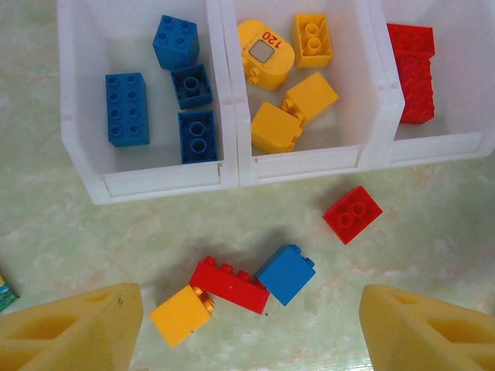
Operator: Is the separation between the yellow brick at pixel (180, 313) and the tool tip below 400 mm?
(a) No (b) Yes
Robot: b
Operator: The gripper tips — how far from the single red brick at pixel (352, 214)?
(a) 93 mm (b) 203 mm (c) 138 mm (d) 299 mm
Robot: b
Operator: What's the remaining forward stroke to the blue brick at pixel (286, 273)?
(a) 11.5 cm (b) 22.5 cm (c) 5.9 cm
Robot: a
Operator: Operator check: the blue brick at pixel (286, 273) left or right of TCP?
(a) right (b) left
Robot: a
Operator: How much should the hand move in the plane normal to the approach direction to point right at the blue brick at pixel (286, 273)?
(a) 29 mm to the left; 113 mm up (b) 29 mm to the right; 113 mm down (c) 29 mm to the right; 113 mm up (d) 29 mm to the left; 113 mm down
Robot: b
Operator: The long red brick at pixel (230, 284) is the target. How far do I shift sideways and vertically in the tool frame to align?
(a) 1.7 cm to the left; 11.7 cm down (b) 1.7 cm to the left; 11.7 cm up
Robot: a
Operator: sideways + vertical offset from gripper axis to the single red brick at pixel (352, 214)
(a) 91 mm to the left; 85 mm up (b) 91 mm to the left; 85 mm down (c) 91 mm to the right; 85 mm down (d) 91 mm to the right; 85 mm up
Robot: c
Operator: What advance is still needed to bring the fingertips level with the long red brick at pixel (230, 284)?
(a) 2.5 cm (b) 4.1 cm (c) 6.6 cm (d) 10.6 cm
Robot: d
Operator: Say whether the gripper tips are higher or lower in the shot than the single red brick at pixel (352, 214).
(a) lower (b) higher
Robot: a
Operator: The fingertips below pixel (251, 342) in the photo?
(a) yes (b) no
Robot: b
